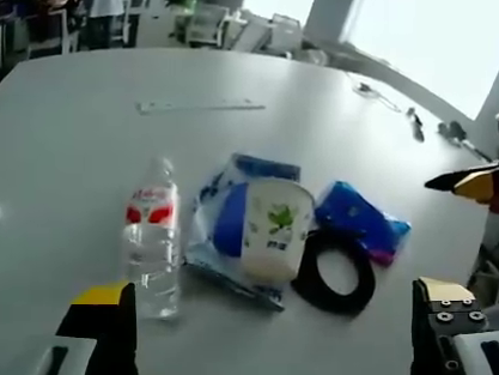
What's the real length of the white paper cup seen at (280, 206), longest dimension?
Answer: 3.8 inches
Would the white paper cup seen at (280, 206) make it through a 5 inches-wide passage? True or false?
Answer: true
